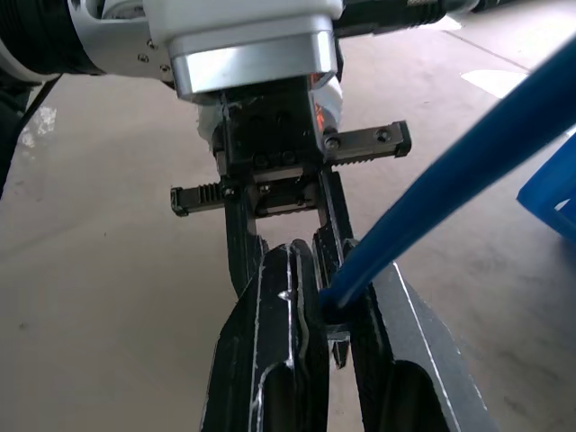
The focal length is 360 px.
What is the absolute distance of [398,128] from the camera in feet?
0.459

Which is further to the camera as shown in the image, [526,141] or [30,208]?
[30,208]

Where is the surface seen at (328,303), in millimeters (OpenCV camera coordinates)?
(9, 18, 72)

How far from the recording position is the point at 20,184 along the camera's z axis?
25.2cm

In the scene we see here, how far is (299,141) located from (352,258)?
0.073 meters

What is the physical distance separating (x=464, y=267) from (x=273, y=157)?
0.122 meters

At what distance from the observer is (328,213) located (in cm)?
13.5

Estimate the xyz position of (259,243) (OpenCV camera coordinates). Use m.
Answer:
(-0.009, 0.011, 0.138)

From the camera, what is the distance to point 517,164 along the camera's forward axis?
4.6cm

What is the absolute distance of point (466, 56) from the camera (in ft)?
1.160

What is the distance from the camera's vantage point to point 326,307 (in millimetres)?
73

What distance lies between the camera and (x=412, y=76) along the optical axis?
334mm

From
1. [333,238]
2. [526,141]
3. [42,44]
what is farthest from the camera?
[42,44]

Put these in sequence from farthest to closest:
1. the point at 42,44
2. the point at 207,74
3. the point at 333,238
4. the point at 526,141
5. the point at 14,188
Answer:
the point at 14,188 → the point at 42,44 → the point at 333,238 → the point at 207,74 → the point at 526,141

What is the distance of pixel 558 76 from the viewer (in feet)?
0.131

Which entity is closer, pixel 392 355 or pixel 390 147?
pixel 392 355

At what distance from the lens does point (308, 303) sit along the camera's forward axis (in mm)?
69

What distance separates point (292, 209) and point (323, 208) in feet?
0.084

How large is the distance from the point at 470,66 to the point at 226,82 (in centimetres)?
33.8

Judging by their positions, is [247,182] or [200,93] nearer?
[200,93]

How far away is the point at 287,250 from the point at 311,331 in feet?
0.071

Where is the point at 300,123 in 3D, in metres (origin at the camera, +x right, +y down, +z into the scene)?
(0.006, -0.033, 0.130)
